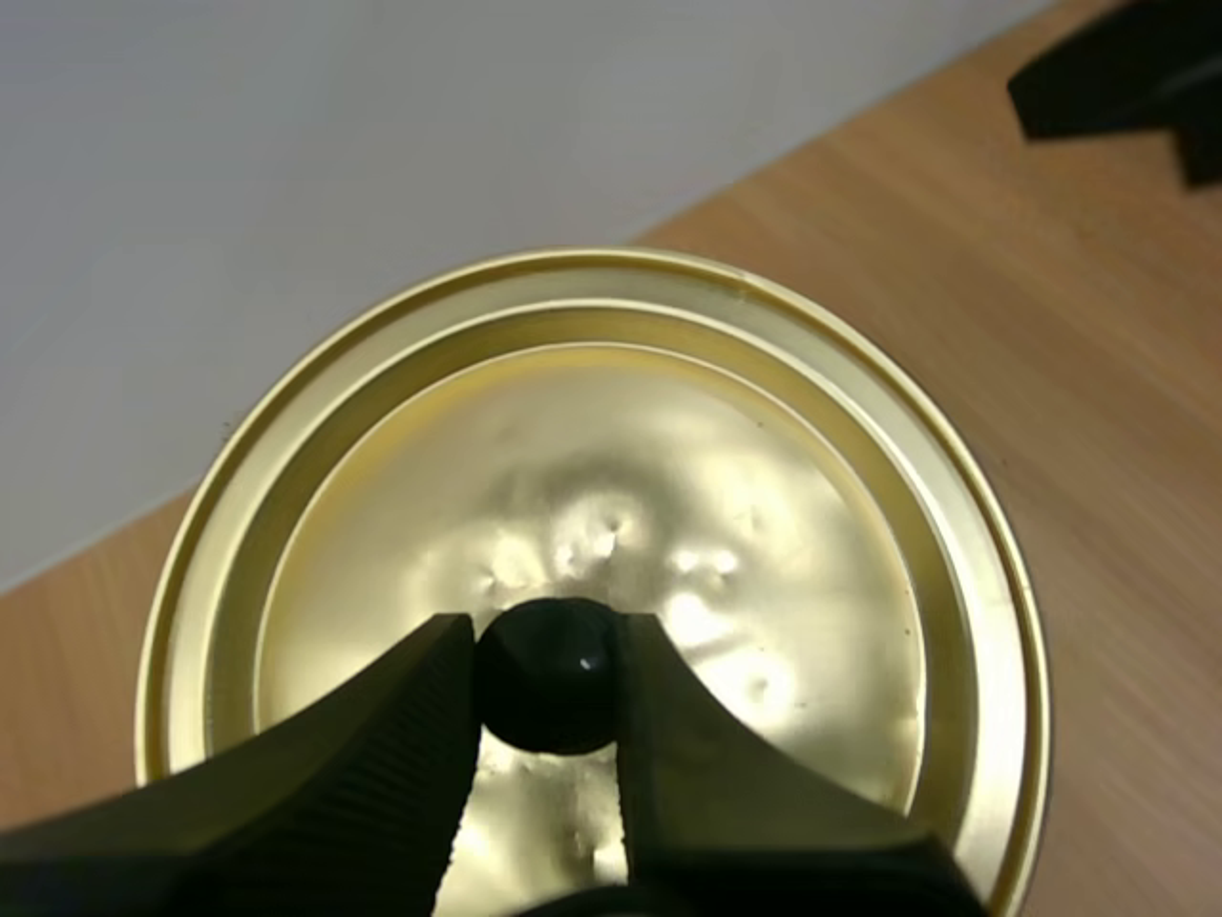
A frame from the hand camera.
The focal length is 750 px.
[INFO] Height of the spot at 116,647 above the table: 0.0cm.
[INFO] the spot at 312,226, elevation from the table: 11.6cm.
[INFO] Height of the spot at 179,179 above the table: 16.5cm.
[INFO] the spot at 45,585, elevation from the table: 0.0cm.
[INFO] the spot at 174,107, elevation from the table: 19.1cm.
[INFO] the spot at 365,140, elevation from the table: 14.4cm.
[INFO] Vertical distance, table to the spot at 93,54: 21.7cm.
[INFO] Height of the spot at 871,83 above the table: 2.0cm.
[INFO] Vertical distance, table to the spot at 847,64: 4.5cm.
